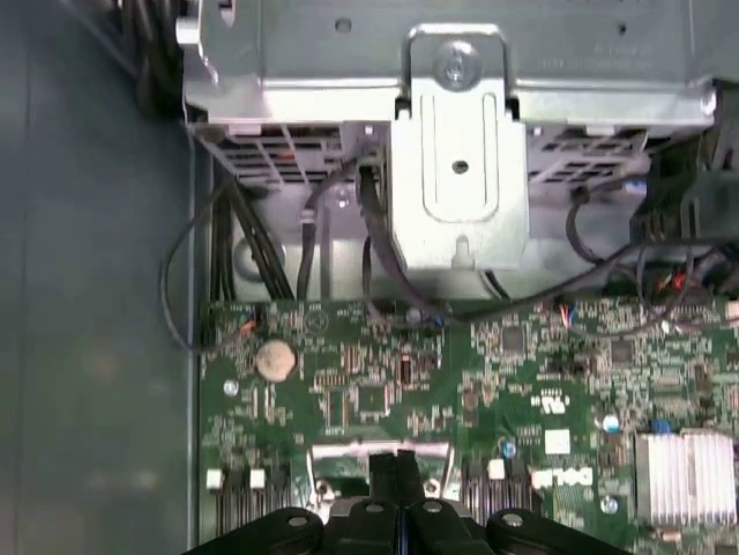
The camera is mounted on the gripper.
Query: What distance is the spot at [268, 364] from the camera at? A rough figure will do.
Result: 23 centimetres or so.
Query: Figure out whether the spot at [700, 281] or the spot at [331, 135] is nearer the camera.
Result: The spot at [331, 135] is closer to the camera.
Query: Along the viewing direction, how far away is the spot at [569, 537]? A rough figure will do.
Result: The spot at [569, 537] sits about 9 centimetres away.
Query: How much distance separates the camera from the spot at [388, 264]? A rough figure will do.
Result: Its depth is about 17 centimetres.
